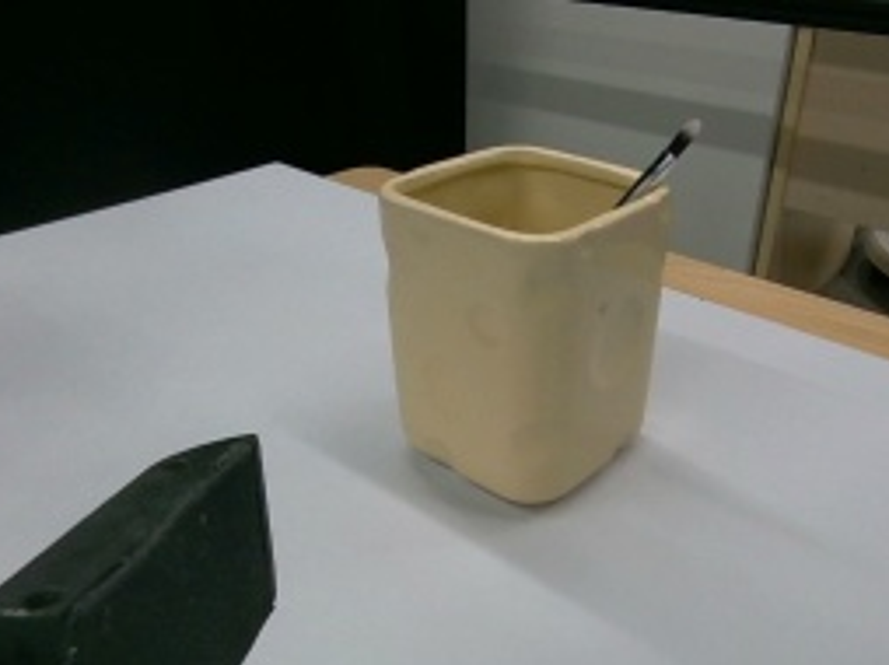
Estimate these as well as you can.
How much does the cup at (x=526, y=264) measure along its longest side? Tell me briefly.
Answer: Roughly 14 centimeters at its longest.
I need the width of the cup at (x=526, y=264). Answer in a sentence.
Answer: My estimate is 10 centimeters.
The cup at (x=526, y=264) from the thin black paintbrush at (x=659, y=162), distance? Tell me briefly.
Answer: About 7 centimeters, straight-line.
